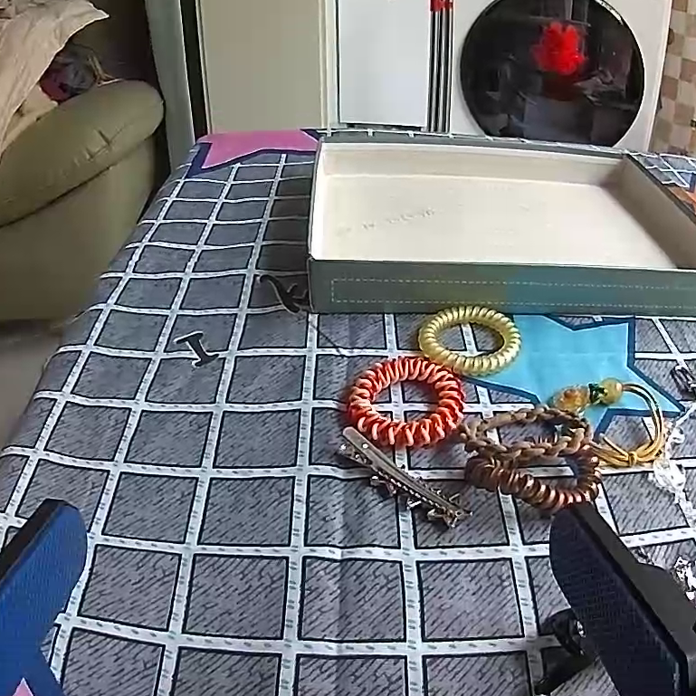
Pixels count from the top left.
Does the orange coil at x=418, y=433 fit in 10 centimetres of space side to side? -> yes
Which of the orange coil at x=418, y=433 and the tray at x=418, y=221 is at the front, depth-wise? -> the orange coil
